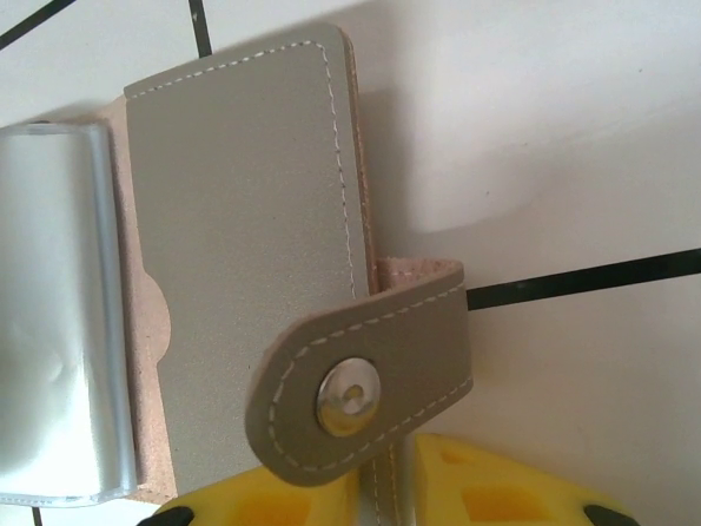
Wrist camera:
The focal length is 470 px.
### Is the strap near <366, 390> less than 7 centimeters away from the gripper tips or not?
Yes

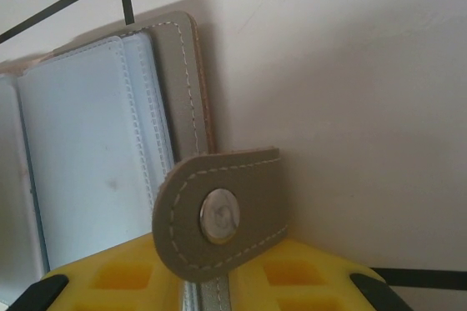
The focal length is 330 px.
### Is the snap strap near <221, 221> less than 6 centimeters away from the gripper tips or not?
Yes

